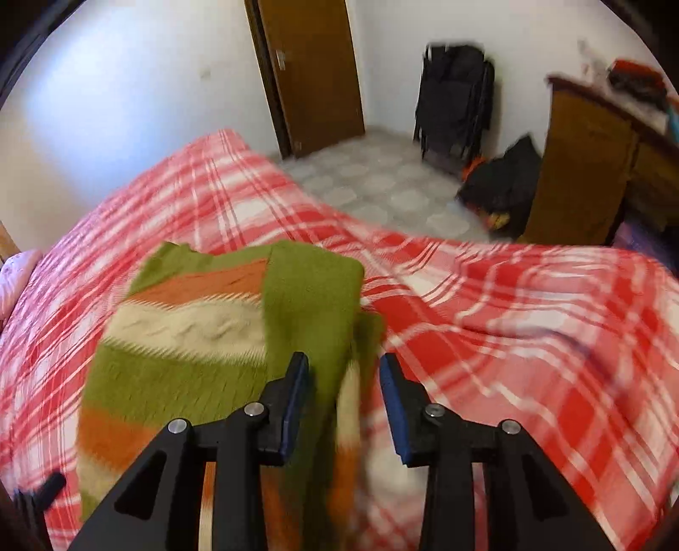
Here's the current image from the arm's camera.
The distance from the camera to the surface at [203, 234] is 30.9 cm.
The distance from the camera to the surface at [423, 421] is 7.3 cm.
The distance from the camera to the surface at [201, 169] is 52.1 cm.
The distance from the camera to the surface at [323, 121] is 195.0 cm.
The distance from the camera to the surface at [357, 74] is 177.5 cm.
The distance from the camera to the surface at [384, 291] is 20.1 cm.
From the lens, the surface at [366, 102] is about 205.2 cm away.
